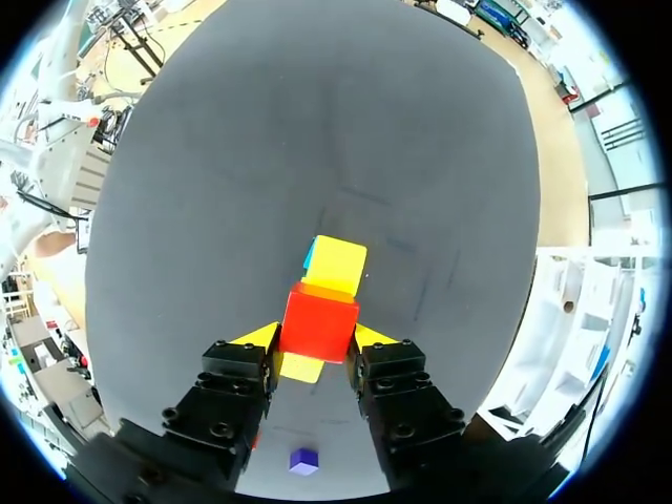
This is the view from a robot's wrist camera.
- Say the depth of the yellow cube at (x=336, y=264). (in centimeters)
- 12.7 centimeters
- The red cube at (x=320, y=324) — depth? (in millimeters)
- 90 millimeters
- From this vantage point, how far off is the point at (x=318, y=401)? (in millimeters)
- 212 millimeters
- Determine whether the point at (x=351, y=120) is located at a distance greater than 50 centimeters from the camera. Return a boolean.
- false
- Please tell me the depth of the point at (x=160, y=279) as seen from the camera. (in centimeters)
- 20.4 centimeters
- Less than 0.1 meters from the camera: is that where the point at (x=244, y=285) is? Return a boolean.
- false
